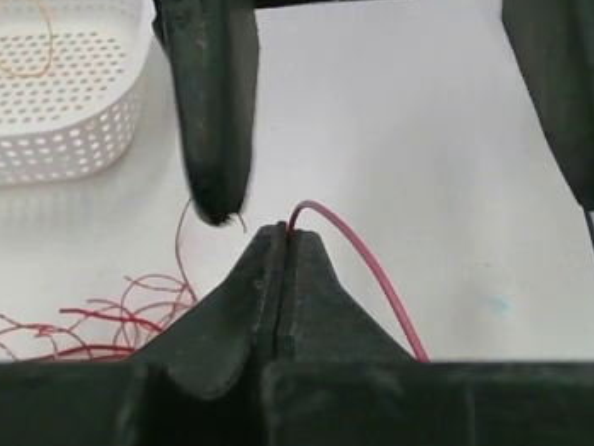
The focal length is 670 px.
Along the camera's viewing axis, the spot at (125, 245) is 488 millimeters out.
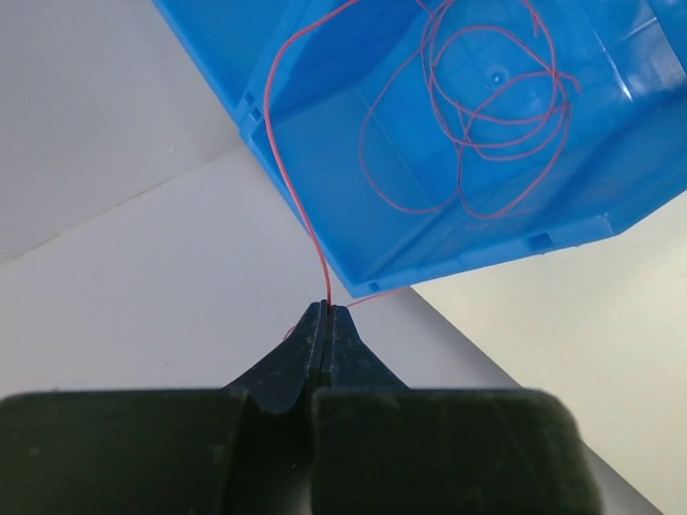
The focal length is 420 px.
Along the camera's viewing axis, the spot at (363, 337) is 443 millimeters out.
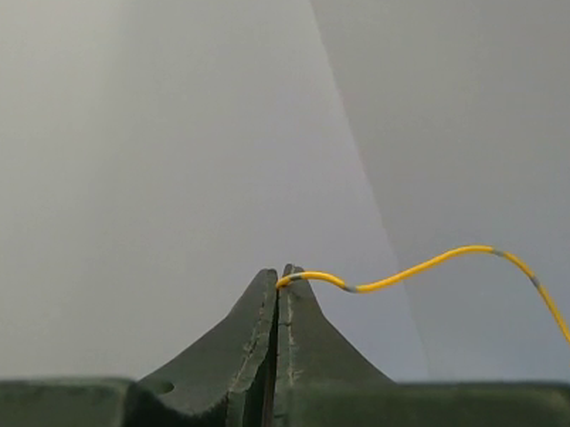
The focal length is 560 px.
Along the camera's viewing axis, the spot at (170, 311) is 785 millimeters out.
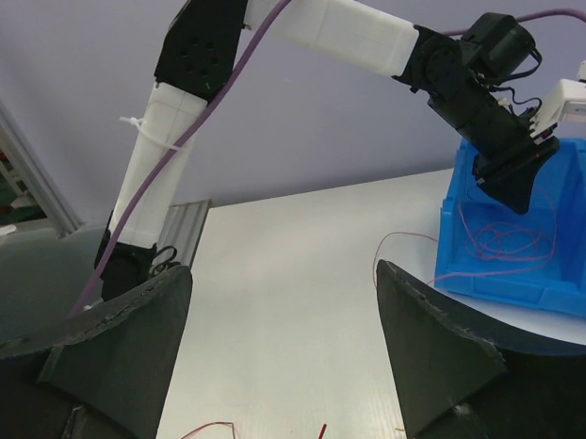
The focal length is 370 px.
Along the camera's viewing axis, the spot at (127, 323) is 93 millimeters out.
